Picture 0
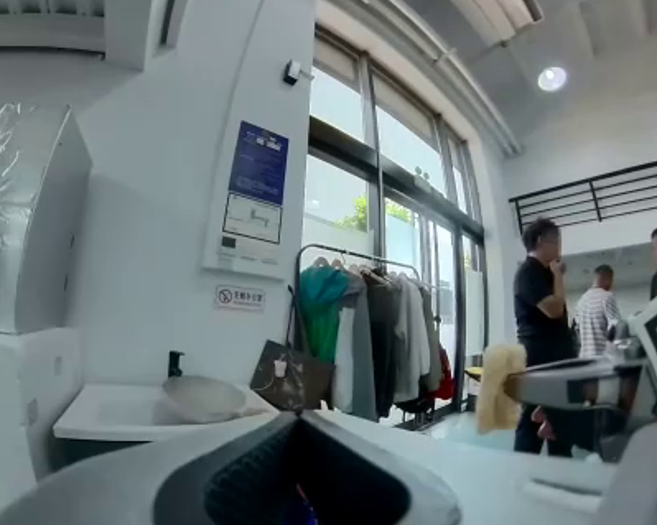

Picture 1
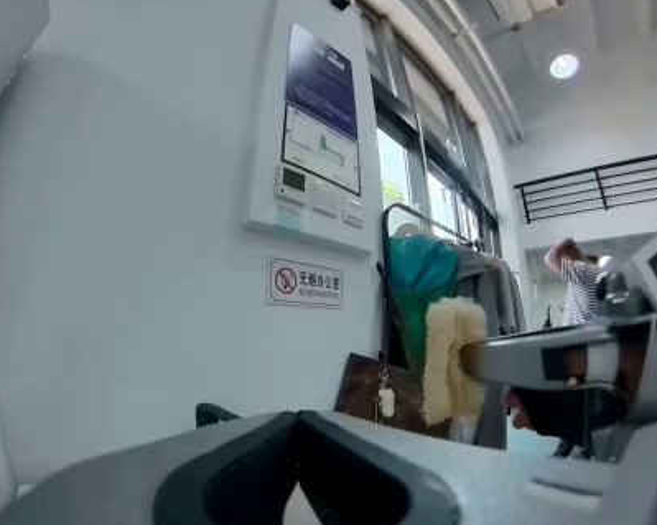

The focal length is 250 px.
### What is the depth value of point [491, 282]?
787 millimeters

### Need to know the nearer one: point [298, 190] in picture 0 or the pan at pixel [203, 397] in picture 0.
the pan at pixel [203, 397] in picture 0

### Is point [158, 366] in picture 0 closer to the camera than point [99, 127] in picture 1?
no

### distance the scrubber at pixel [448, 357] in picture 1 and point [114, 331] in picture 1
499 millimeters

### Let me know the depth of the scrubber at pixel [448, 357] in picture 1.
166 millimeters

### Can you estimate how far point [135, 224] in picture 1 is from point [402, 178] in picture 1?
1843 millimeters

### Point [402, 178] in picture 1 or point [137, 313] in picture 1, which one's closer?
point [137, 313] in picture 1

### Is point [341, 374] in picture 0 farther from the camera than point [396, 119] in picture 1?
no

